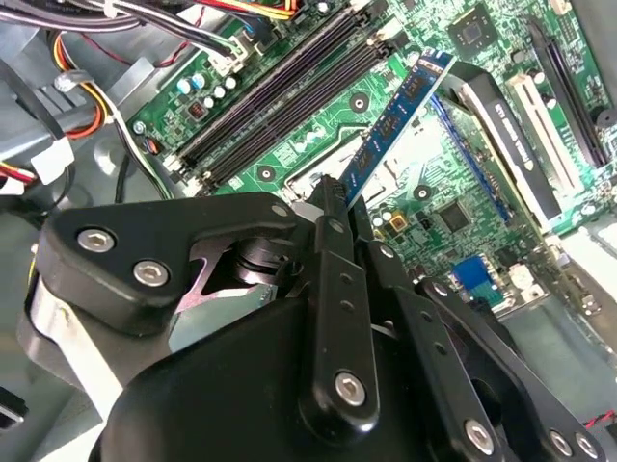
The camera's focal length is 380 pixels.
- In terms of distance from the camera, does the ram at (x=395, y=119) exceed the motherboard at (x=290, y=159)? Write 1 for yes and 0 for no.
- 0
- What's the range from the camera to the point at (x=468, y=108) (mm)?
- About 179 mm.
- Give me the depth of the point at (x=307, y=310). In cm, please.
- About 8.8 cm.
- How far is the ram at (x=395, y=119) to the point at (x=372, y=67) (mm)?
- About 90 mm.
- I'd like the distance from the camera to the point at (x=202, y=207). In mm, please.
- About 100 mm.
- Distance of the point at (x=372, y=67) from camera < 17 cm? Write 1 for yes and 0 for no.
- 0
